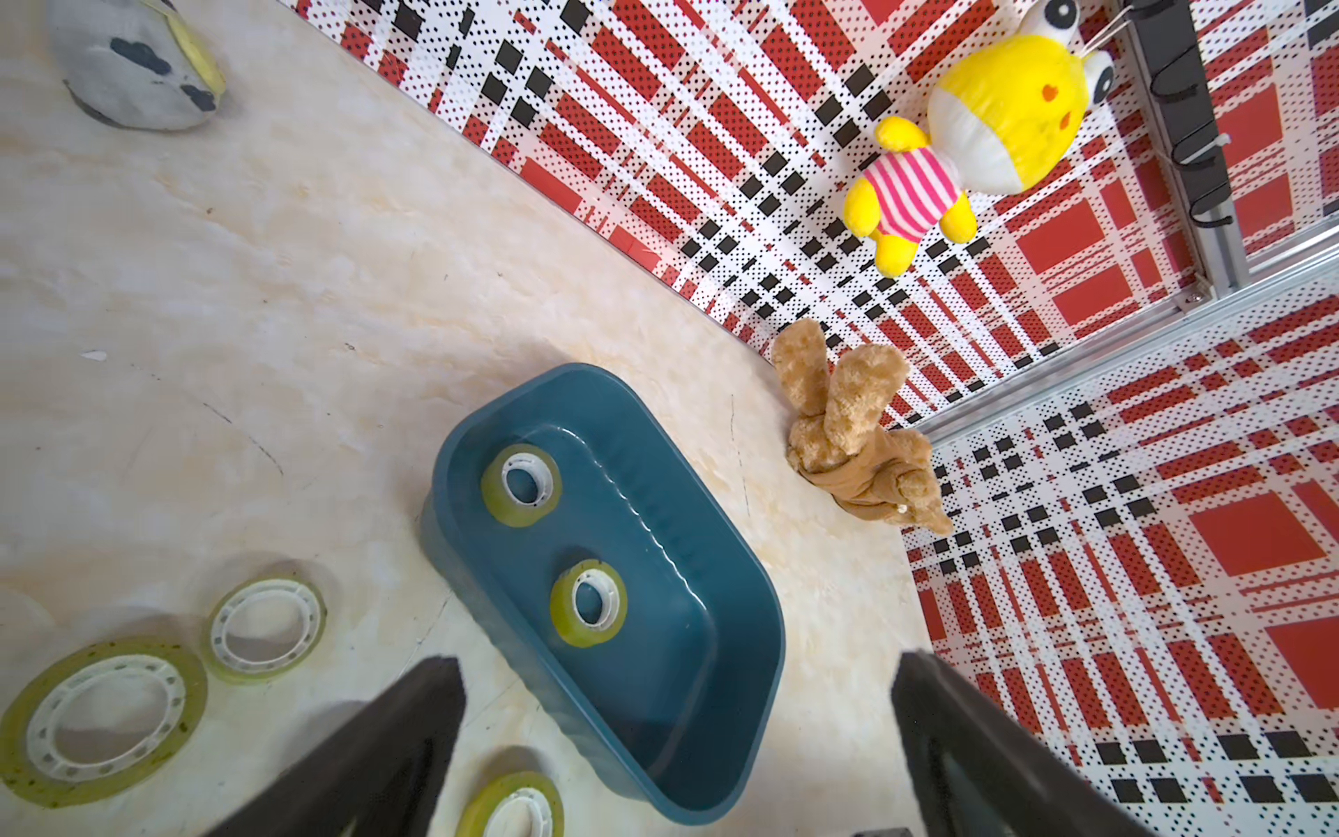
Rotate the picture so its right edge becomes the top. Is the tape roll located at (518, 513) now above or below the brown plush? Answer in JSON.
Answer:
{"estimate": "below"}
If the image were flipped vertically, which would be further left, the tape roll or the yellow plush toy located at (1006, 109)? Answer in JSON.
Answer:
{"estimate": "the tape roll"}
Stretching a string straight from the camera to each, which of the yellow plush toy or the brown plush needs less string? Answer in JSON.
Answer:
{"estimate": "the yellow plush toy"}
